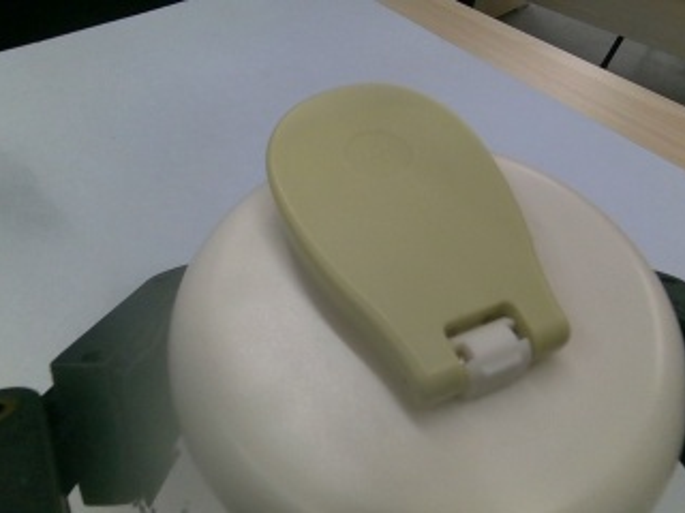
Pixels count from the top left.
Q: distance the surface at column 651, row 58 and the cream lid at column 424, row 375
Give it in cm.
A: 213.3 centimeters
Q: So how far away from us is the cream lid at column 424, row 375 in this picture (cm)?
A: 5.4 centimeters
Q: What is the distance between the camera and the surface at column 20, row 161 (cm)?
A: 27.4 centimeters
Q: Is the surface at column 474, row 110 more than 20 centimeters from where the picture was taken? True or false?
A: True
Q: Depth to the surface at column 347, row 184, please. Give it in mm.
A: 67 millimeters
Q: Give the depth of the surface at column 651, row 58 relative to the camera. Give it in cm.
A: 168.3 centimeters
